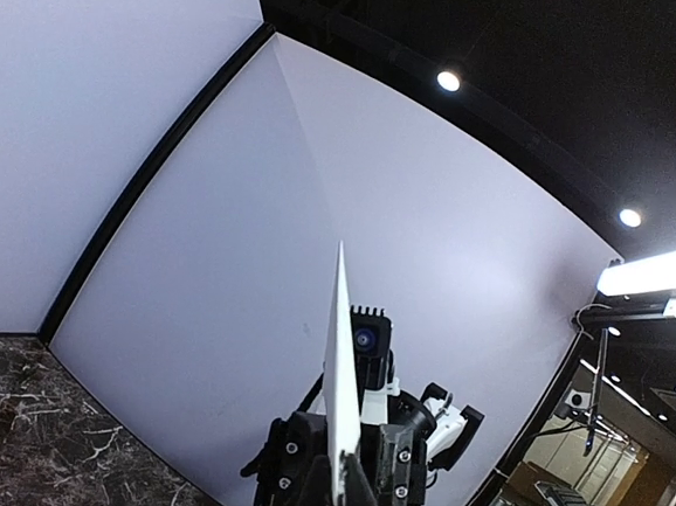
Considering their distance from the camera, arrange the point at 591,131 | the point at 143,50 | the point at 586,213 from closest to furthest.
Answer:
the point at 143,50 → the point at 591,131 → the point at 586,213

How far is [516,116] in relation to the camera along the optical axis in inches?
96.91

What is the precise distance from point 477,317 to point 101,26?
2.880ft

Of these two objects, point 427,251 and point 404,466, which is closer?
point 404,466

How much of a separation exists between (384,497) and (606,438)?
255.54 inches

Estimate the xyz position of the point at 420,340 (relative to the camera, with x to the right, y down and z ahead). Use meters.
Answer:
(0.164, 0.173, 0.773)

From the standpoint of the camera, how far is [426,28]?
7.579 ft

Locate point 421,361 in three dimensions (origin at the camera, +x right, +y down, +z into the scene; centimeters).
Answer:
(16.6, 21.4, 76.5)

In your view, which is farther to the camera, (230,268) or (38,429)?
(230,268)

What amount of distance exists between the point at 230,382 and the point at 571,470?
5.733m

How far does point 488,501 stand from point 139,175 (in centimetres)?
105.3

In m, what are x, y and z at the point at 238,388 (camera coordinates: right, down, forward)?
(-0.202, 0.275, 0.768)

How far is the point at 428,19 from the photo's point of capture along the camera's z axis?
2226mm

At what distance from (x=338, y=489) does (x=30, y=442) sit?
2.116ft

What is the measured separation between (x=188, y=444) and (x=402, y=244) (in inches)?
24.36

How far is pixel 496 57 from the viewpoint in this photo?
215.4cm

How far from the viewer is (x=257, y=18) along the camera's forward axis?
0.880m

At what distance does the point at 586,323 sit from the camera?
71.9 cm

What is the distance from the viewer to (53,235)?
0.677 m

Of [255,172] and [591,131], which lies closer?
[255,172]

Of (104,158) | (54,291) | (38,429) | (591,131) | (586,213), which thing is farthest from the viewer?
(586,213)

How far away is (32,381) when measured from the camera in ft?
1.883

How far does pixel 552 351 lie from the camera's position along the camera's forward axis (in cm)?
75.5
